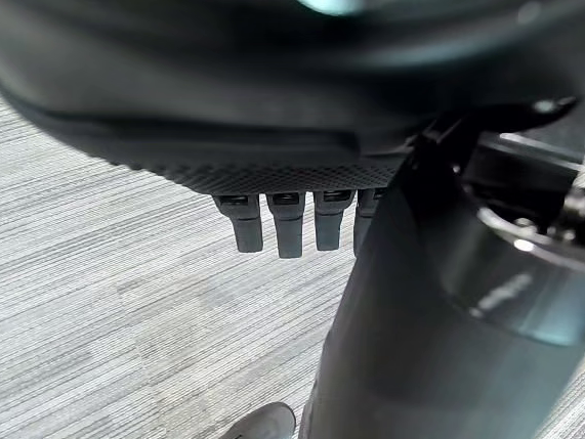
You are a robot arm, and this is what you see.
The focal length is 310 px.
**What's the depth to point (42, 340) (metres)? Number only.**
0.513

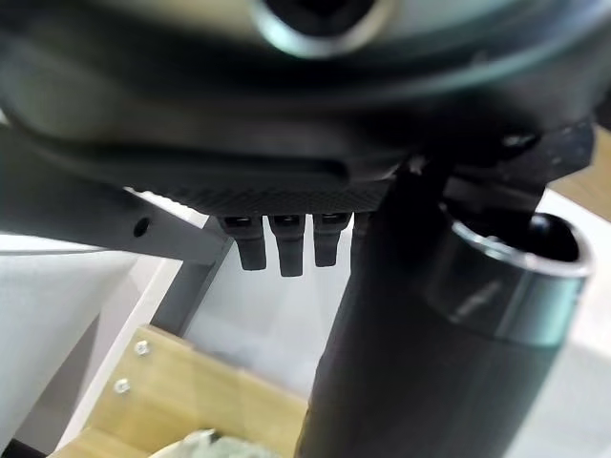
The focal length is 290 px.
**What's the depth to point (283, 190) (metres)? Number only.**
0.070

